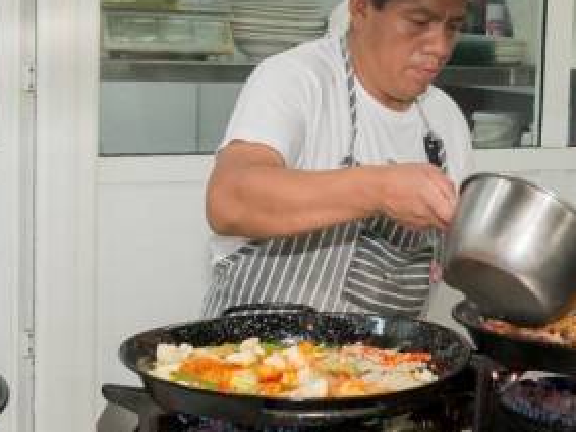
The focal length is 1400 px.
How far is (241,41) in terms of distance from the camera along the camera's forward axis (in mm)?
3574

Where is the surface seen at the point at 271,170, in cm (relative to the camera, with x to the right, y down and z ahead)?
(-3, -7, 223)

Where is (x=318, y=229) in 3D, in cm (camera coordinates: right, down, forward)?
(5, 2, 220)

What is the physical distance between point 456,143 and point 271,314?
78 centimetres

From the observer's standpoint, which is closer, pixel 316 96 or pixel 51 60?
pixel 316 96

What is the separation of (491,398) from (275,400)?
52cm

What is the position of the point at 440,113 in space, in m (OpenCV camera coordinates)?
(0.29, -0.20, 2.67)

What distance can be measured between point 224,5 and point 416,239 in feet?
4.06

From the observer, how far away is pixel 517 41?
3878mm

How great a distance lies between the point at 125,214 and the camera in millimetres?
3244

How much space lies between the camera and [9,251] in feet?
10.4

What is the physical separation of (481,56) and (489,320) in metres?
1.98

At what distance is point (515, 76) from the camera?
3876 mm

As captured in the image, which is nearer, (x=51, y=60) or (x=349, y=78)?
(x=349, y=78)

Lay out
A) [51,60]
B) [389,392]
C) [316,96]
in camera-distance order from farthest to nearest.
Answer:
[51,60] → [316,96] → [389,392]

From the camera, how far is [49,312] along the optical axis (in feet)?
10.4

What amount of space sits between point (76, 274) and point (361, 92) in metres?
0.97

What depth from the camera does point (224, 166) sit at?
7.60 feet

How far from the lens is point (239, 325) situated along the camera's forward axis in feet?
6.53

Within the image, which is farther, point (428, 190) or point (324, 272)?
point (324, 272)

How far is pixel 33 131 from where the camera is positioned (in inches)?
123

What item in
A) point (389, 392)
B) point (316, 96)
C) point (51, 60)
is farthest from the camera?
point (51, 60)

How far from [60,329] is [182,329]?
131 centimetres
